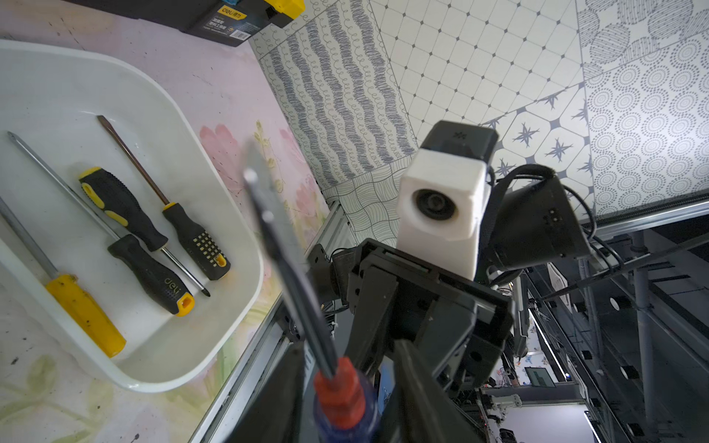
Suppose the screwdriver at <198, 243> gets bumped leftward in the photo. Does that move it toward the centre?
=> no
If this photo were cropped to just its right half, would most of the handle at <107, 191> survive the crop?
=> no
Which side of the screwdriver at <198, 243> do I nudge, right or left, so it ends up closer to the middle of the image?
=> left
